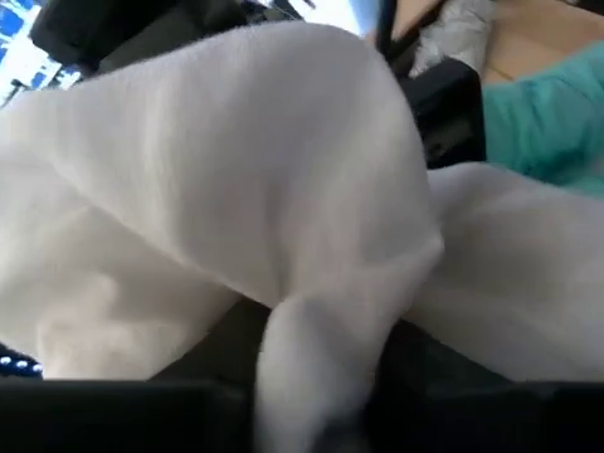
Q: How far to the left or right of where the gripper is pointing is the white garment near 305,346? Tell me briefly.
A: Roughly 0.004 m left for the white garment near 305,346.
